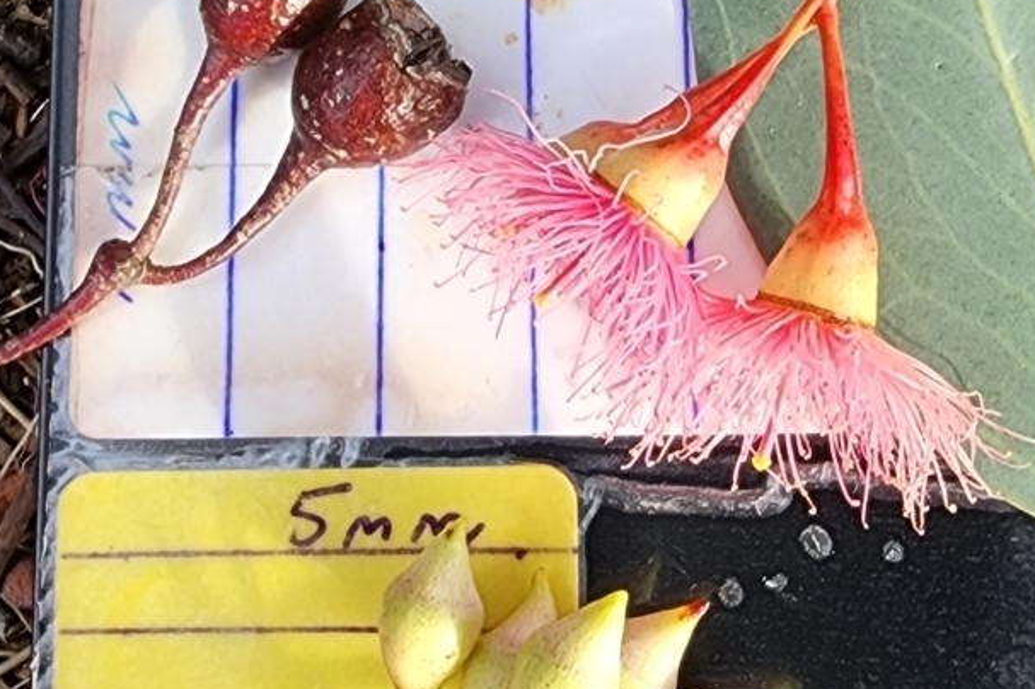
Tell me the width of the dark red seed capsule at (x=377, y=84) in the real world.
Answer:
around 11 millimetres
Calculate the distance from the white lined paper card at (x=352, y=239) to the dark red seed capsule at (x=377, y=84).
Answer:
around 15 millimetres
